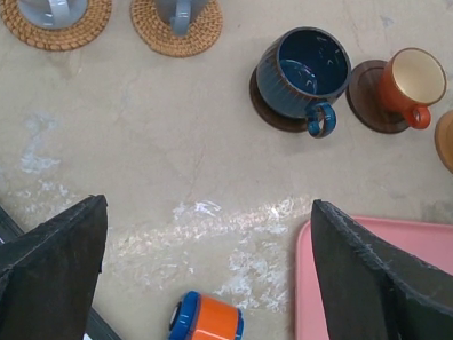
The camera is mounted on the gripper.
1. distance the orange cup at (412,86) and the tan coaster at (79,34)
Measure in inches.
About 13.3 in, straight-line.
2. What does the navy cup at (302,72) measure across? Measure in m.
Maybe 0.079 m.
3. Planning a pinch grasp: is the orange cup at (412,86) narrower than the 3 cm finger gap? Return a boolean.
False
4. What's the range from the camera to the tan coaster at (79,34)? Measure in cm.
About 44.3 cm.
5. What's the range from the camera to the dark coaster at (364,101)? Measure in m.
Looks like 0.496 m.
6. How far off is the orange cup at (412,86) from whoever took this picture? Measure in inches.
17.7 in, roughly.
